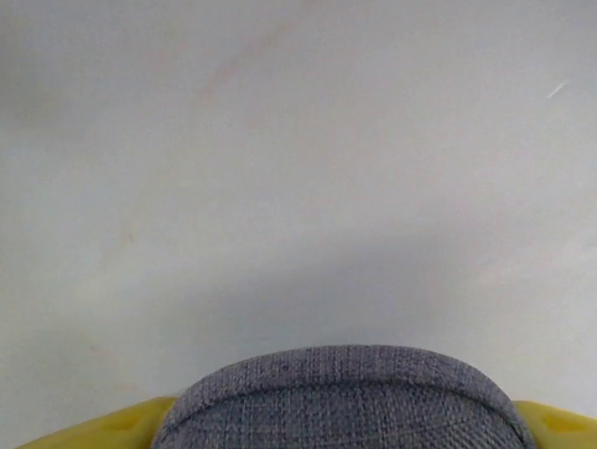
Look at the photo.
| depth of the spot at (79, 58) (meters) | 0.097 |
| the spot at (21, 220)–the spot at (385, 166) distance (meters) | 0.077 |
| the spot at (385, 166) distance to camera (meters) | 0.103 |
